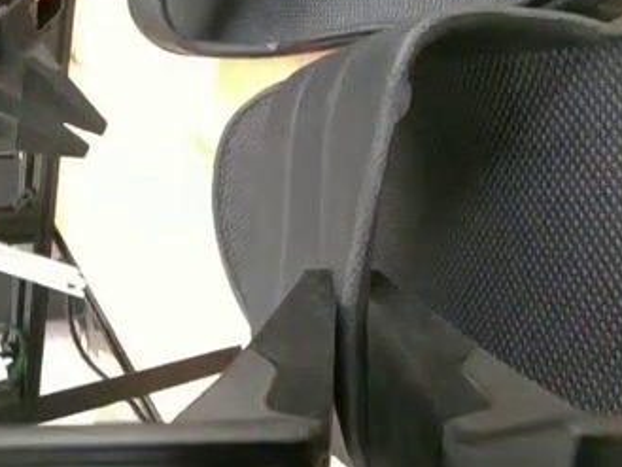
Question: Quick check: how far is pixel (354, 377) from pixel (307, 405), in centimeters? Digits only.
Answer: 3.1

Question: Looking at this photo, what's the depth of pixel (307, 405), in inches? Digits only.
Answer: 2.4

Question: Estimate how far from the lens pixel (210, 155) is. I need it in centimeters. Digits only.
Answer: 37.9

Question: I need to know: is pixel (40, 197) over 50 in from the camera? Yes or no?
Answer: No.

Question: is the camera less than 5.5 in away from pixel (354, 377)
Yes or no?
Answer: Yes.

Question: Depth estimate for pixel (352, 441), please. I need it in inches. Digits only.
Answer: 3.7

